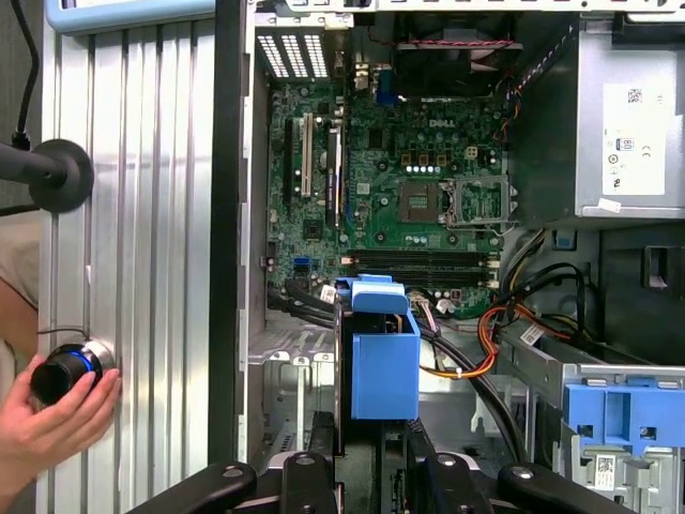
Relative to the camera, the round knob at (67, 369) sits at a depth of 0.436 m.
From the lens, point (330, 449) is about 0.122 m away.
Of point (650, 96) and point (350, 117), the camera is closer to point (650, 96).
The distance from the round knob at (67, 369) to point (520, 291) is 0.475 m.
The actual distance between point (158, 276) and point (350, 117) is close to 0.276 m.
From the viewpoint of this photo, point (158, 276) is 0.478 m away.
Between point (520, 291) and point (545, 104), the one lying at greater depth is point (520, 291).
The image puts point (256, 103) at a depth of 0.398 m.
